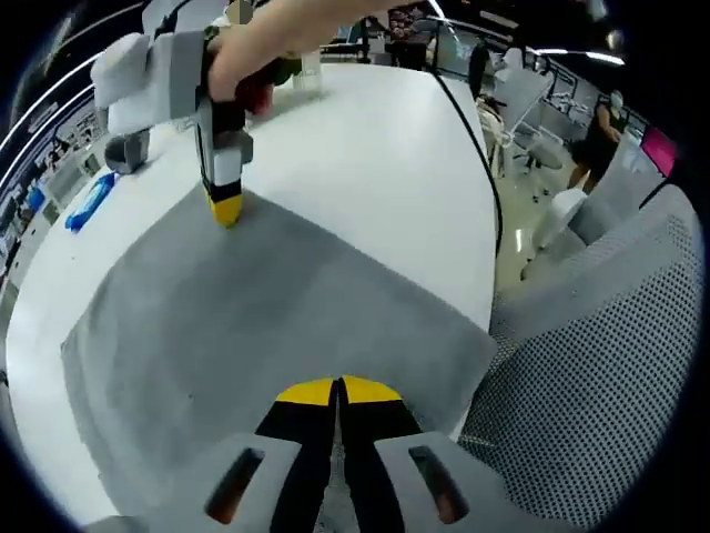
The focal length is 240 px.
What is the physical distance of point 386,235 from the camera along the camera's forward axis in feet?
0.664

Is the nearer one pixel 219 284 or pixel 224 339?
pixel 224 339

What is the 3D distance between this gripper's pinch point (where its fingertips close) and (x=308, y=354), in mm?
29

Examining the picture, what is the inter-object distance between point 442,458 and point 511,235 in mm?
1628

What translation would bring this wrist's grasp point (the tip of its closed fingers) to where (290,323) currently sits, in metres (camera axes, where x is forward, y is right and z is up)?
(0.031, -0.036, 0.014)

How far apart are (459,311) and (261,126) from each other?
0.451 metres

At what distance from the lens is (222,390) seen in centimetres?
12.6

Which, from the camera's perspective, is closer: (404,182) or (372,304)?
(372,304)

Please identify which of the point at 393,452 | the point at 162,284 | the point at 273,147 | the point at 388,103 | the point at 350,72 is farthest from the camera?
the point at 350,72

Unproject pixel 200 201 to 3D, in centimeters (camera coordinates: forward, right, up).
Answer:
(23.6, -17.7, 8.3)

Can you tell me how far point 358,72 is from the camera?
771 millimetres

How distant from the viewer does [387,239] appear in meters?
0.200

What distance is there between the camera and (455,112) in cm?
45.0

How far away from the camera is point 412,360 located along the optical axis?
0.445 feet

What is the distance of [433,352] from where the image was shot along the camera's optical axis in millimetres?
136

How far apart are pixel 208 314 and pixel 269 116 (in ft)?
1.468

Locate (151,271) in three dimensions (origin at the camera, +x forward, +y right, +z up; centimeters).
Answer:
(17.8, -19.9, -0.1)

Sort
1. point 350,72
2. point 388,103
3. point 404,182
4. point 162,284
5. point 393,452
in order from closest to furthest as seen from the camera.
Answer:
point 393,452
point 162,284
point 404,182
point 388,103
point 350,72

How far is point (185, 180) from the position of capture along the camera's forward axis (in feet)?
0.899

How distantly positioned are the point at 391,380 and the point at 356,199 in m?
0.172

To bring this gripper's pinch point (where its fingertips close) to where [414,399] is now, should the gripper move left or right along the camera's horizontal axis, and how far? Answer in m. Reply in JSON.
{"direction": "right", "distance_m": 0.043}

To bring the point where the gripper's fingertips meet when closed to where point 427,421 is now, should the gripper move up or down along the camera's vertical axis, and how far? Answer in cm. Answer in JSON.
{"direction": "down", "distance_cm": 3.8}

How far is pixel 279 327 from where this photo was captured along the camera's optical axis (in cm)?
15.4

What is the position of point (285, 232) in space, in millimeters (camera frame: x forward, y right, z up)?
(203, -54, 34)

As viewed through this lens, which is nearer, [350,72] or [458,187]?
[458,187]

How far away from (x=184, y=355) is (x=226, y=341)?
39 mm

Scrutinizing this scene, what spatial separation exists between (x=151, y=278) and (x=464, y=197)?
350 millimetres
